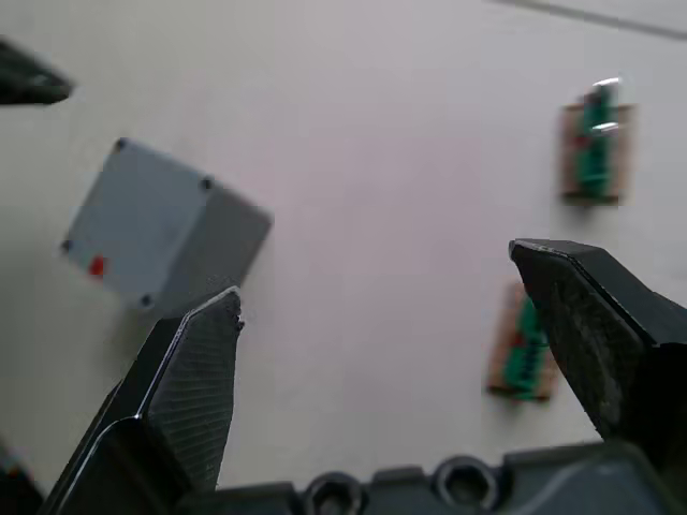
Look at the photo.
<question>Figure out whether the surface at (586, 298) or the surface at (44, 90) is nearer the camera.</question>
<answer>The surface at (586, 298)</answer>
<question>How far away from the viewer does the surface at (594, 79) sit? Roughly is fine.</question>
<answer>8 inches</answer>
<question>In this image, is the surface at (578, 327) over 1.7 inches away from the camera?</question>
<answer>Yes</answer>
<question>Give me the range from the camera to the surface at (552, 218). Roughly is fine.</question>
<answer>7 inches</answer>
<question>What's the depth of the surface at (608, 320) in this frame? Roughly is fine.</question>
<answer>3 inches</answer>
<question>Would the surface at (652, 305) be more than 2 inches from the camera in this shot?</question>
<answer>Yes</answer>
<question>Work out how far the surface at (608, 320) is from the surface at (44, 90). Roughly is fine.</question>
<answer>11 inches</answer>
